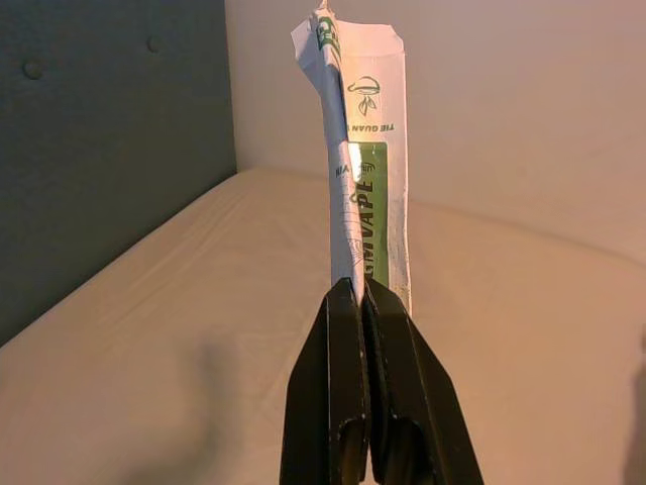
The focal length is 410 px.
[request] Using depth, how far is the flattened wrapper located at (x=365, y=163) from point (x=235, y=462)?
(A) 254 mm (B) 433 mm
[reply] (B)
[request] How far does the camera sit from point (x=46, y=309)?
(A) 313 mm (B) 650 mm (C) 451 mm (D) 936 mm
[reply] (B)
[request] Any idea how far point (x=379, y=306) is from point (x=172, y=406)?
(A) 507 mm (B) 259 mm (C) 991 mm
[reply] (A)
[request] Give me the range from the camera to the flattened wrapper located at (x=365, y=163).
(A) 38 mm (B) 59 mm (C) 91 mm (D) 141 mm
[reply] (D)
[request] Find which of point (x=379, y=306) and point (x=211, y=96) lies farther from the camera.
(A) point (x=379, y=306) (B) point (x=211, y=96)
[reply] (B)
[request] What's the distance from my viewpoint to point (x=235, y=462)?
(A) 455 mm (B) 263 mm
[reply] (A)
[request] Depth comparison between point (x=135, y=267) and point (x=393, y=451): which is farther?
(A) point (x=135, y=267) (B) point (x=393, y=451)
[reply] (A)
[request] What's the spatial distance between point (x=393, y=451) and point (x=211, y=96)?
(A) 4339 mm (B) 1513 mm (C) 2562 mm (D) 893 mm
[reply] (D)
